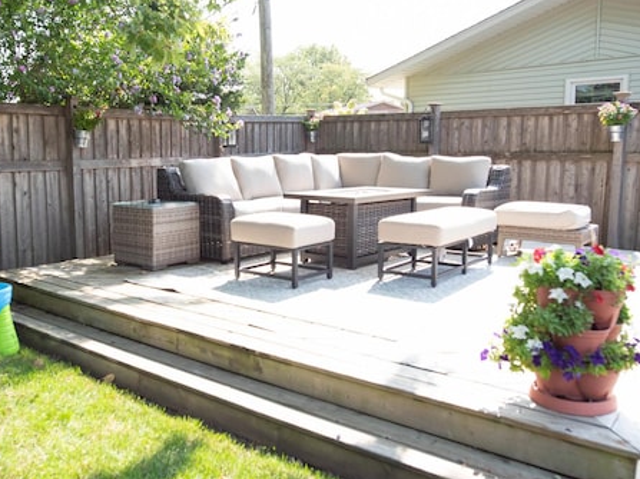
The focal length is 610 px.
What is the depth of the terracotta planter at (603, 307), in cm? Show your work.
Endpoints: (603, 290), (603, 330)
Real size: about 14.2 cm
Apparent size = 330 - 290 = 40 px
Depth = focal length * real size / apparent size = 610 * 14.2 / 40 = 216.6 cm
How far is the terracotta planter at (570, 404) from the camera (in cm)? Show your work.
Endpoints: (528, 393), (616, 407)
Real size: about 33.0 cm
Apparent size = sqrt((616 - 528)^2 + (407 - 393)^2) = 89 px
Depth = focal length * real size / apparent size = 610 * 33.0 / 89 = 226.2 cm
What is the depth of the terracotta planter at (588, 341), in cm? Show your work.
Endpoints: (555, 342), (615, 326)
Real size: about 22.1 cm
Apparent size = sqrt((615 - 555)^2 + (342 - 326)^2) = 62 px
Depth = focal length * real size / apparent size = 610 * 22.1 / 62 = 217.4 cm
